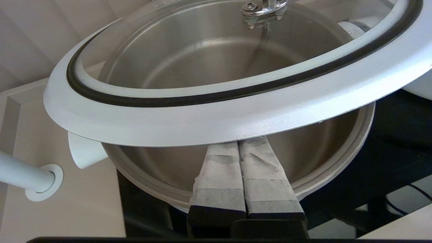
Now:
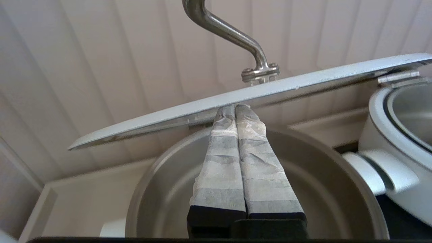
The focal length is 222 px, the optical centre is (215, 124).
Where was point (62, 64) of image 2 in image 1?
out of view
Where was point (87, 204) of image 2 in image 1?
hidden
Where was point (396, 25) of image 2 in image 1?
out of view
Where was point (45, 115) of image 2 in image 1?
out of view
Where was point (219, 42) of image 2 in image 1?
out of view
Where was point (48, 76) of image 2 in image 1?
out of view
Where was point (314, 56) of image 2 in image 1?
out of view
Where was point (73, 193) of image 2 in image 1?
[38, 100]
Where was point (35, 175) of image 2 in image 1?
out of view
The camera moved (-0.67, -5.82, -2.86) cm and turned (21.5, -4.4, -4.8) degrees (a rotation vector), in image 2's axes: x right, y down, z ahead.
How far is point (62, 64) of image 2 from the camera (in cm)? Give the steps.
Same point in image 1: out of view, so can't triangulate
Estimated depth ≈ 36.3 cm
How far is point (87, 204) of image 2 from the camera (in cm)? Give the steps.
Same point in image 1: hidden, so can't triangulate
Estimated depth ≈ 44.9 cm
